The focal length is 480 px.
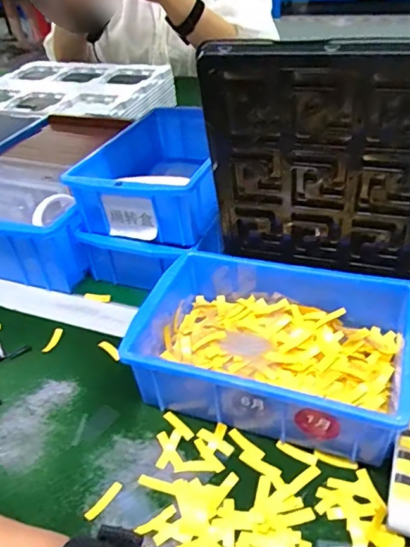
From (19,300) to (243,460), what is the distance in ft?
0.950

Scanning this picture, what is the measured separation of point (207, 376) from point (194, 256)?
0.144m

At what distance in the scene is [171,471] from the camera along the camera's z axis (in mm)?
328

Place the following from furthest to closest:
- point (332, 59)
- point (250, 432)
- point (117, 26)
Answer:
point (117, 26) → point (250, 432) → point (332, 59)

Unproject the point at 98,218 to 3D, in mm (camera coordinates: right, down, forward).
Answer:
(-103, -53, 464)

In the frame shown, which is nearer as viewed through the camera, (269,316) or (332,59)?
(332,59)

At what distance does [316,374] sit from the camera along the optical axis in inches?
13.89

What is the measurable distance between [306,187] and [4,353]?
0.305 meters

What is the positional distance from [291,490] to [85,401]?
0.575 feet

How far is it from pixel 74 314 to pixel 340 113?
0.304 m

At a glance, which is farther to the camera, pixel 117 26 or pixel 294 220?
pixel 117 26

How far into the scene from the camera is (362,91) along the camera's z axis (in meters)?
0.286

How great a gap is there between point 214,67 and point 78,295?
0.283 metres

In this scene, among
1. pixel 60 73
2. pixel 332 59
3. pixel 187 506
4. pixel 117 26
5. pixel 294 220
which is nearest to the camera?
pixel 332 59

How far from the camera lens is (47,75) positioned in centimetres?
92.9

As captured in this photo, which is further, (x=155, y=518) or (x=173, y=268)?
(x=173, y=268)

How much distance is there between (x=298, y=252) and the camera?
0.405 m

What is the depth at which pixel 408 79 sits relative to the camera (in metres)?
0.274

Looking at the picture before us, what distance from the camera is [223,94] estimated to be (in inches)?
12.39

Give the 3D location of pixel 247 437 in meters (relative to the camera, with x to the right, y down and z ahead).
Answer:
(0.031, 0.119, 0.346)

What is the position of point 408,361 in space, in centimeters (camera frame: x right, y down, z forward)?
(13.1, 5.7, 30.9)

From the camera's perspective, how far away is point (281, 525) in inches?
11.49

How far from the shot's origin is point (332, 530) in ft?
0.949
